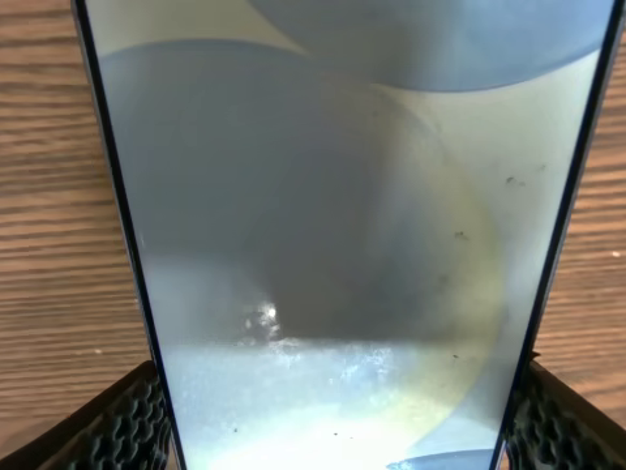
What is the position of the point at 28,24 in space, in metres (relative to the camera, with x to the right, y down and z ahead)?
(-0.063, -0.047, 0.094)

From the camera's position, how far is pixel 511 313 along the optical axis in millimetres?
80

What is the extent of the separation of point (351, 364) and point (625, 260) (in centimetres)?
9.7

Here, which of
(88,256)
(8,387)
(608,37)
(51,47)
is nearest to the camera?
(608,37)

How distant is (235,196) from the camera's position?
2.83 inches

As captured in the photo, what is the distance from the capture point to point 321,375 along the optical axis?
87 millimetres

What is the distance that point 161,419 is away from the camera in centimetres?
9.7

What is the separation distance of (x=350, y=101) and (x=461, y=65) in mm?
17

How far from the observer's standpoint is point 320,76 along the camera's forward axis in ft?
0.209

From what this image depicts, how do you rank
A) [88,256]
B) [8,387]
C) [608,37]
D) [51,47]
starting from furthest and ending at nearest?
[8,387]
[88,256]
[51,47]
[608,37]

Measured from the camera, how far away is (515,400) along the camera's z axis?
3.48 inches

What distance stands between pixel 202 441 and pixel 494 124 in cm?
8.9

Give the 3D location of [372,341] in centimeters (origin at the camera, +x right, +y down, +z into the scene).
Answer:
(1.2, 2.1, 8.3)

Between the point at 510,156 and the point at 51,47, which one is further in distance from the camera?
the point at 51,47

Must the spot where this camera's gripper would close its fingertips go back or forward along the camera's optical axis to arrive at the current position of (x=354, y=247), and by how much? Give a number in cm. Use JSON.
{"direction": "back", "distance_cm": 2.0}

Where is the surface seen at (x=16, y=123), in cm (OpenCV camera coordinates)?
(-7.2, -2.7, 10.3)

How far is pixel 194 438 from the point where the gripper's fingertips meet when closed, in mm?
30

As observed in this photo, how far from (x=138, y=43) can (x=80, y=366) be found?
11.5cm

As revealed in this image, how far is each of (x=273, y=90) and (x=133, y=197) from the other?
0.030 meters

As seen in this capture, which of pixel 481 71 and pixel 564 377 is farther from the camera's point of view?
pixel 564 377

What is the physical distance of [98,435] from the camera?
7.3cm

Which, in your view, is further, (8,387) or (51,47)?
(8,387)

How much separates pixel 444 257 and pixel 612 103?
0.070 meters

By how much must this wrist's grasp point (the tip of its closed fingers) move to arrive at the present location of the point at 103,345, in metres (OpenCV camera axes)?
(-0.067, 0.001, 0.039)

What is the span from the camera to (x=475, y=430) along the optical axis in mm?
92

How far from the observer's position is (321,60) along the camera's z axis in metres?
0.063

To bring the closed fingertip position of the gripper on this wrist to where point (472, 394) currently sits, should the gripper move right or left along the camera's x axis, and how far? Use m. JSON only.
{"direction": "right", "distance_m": 0.033}
